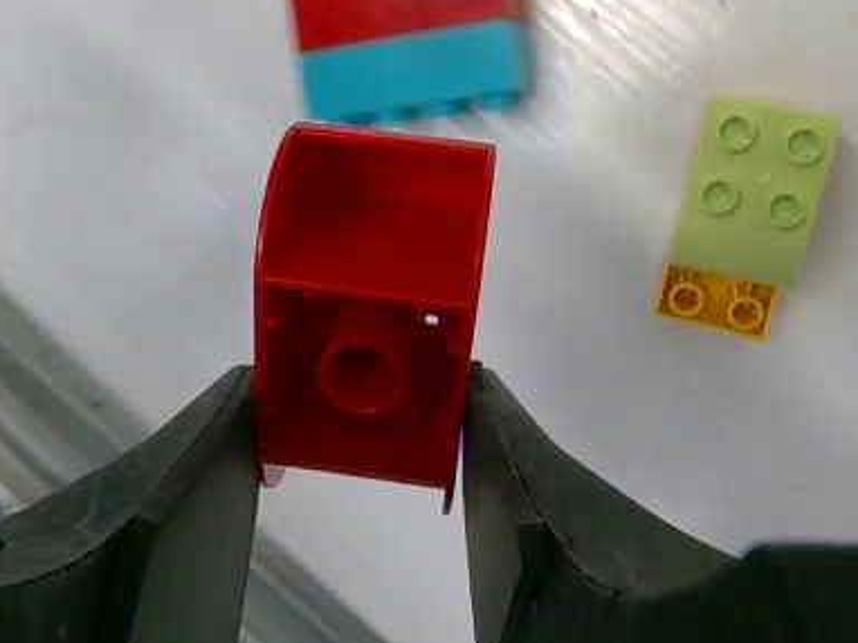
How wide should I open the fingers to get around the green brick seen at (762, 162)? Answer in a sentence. The real-world width of the green brick seen at (762, 162) is close to 3.2 centimeters.
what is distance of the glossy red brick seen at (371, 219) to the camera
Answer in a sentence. The distance from the camera to the glossy red brick seen at (371, 219) is 13.4 centimeters.
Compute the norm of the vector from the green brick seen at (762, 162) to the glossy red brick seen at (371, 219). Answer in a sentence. The real-world distance between the green brick seen at (762, 162) and the glossy red brick seen at (371, 219) is approximately 13.0 centimeters.
